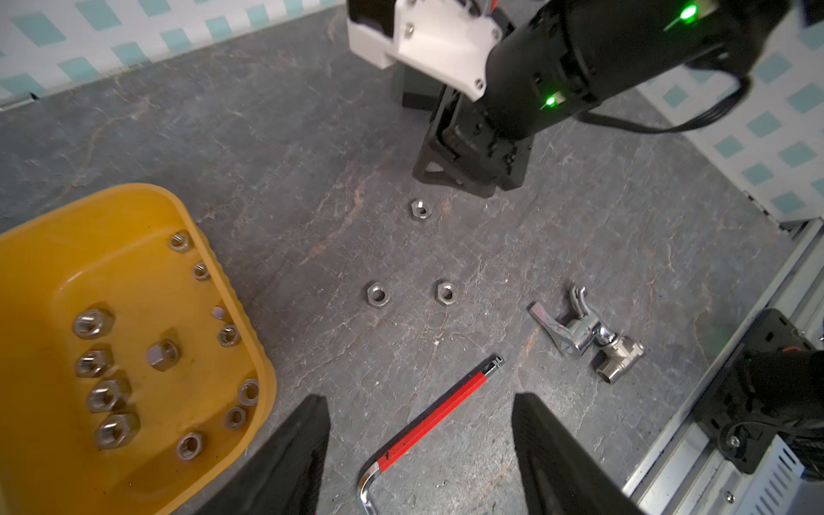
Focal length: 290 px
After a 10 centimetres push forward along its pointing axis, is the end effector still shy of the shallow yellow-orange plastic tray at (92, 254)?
Yes.
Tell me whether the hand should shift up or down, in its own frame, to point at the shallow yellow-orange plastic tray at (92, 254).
Down.
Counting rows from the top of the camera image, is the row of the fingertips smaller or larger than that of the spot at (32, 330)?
Larger.
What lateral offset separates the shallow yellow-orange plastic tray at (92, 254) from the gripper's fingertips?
12.5 inches to the left.
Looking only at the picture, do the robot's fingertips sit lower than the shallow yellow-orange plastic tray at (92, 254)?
Yes.
